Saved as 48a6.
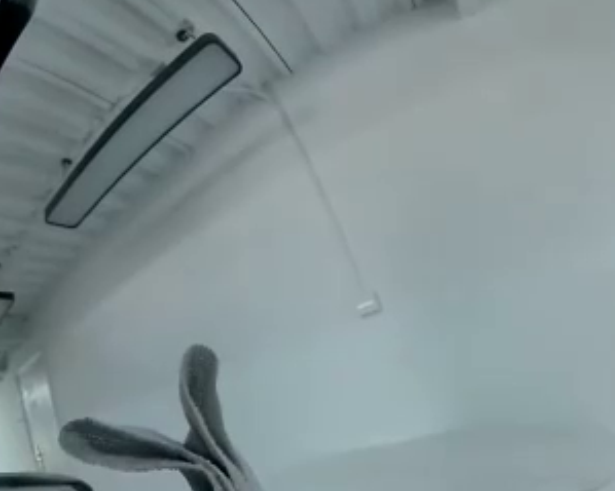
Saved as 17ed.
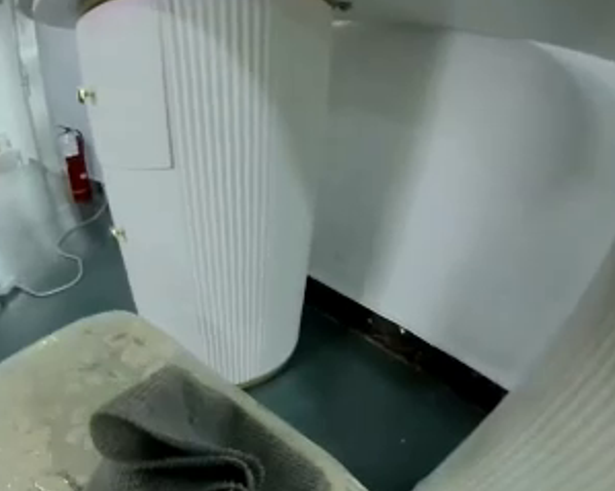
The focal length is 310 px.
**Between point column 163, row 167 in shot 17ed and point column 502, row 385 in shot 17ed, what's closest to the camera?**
point column 163, row 167 in shot 17ed

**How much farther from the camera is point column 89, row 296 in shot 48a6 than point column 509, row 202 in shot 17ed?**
1.38 m

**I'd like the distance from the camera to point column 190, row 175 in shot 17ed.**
0.43 m

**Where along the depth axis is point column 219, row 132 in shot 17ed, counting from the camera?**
0.41 m

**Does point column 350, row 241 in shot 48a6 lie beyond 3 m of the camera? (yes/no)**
no

